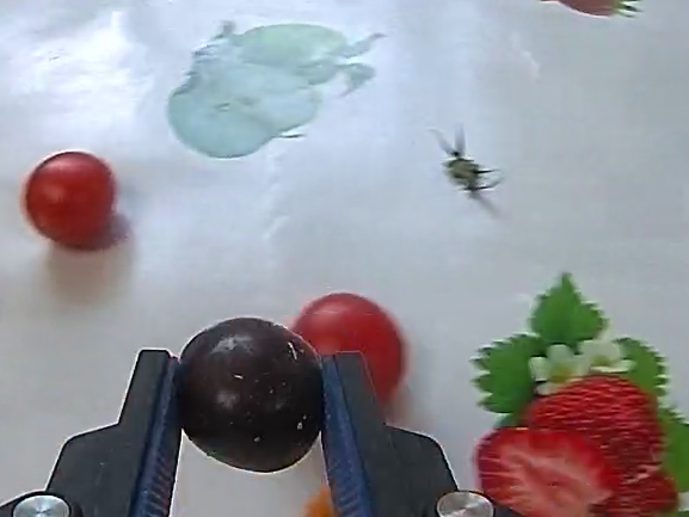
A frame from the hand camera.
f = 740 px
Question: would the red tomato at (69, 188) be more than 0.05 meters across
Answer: No

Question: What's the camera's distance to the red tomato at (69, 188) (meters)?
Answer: 0.236 meters

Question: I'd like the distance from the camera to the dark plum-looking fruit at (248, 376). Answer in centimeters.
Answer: 11.8 centimeters

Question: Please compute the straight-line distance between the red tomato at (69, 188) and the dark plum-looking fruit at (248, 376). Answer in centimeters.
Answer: 13.5 centimeters

